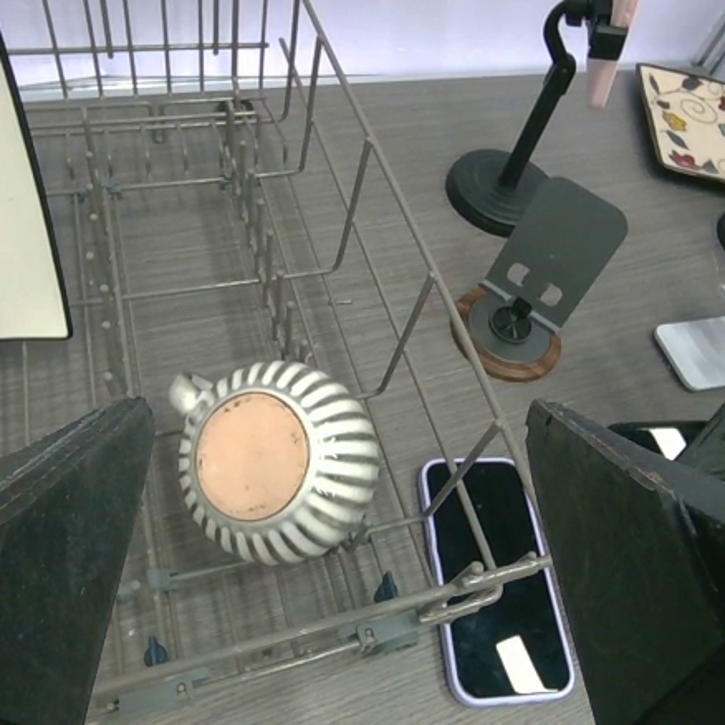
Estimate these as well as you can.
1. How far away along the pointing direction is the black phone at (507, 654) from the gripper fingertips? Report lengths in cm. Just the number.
1.4
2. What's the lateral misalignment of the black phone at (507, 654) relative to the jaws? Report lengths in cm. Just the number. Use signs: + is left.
-9.4
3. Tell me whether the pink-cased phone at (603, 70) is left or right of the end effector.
right
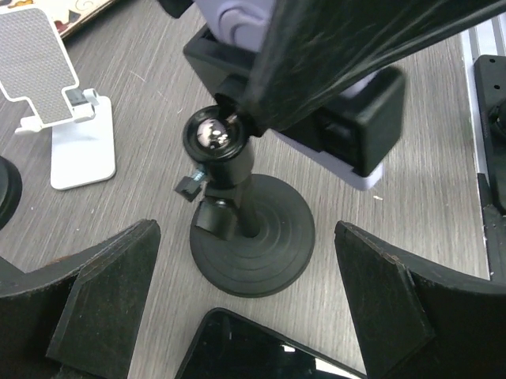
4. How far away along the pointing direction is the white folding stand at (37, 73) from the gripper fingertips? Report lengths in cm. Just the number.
17.1
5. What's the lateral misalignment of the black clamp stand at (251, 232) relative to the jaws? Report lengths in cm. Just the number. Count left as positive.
-0.2
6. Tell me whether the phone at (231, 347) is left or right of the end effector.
left
